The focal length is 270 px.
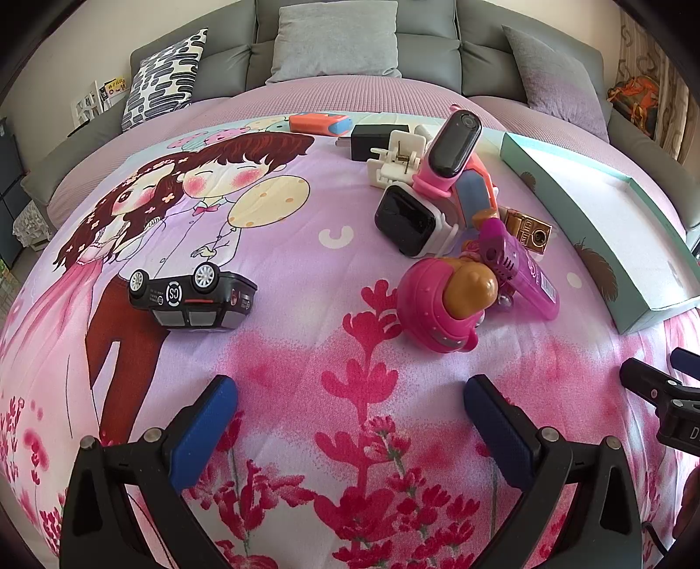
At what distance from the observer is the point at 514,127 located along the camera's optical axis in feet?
1.386

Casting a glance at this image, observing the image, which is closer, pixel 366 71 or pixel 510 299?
pixel 510 299

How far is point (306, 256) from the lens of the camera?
0.148 meters

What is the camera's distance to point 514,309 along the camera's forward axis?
0.412 feet

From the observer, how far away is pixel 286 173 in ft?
0.673

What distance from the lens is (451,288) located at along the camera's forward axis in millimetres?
89

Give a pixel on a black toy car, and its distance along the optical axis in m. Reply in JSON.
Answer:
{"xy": [193, 300], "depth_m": 0.101}

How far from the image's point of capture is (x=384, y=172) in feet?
0.500

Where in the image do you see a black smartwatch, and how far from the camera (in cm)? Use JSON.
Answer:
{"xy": [405, 216], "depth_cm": 14.0}

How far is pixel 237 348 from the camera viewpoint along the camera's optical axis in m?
0.115

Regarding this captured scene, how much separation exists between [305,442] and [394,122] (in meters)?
0.349

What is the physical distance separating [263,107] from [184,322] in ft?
1.613

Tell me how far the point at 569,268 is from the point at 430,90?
594 mm

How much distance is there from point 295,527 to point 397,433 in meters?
0.053

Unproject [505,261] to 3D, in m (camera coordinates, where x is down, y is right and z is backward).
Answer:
(-0.014, 0.056, -0.084)

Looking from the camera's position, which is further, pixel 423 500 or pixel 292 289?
pixel 292 289

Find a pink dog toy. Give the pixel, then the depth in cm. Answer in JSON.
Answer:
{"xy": [446, 302], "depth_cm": 8.9}

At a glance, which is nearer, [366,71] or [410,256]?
[410,256]

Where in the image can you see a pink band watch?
[453,144]

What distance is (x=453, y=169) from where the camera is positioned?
0.107 metres

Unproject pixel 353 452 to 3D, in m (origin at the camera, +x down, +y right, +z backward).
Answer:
(0.055, 0.002, -0.088)
